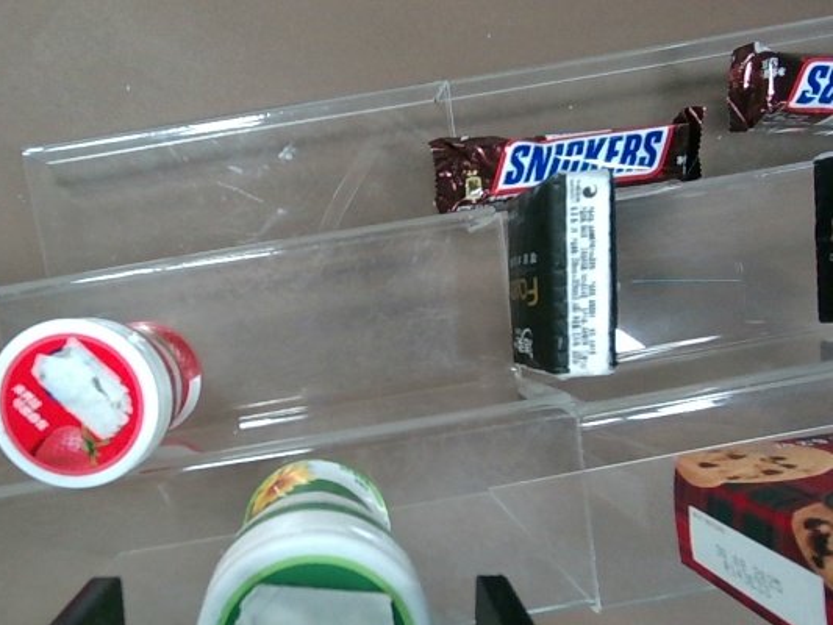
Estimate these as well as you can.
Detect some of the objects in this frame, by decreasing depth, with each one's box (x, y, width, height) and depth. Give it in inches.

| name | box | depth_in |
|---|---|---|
| brown snickers bar | [430, 106, 275, 106] | 12.4 |
| brown snickers bar | [728, 42, 105, 91] | 12.3 |

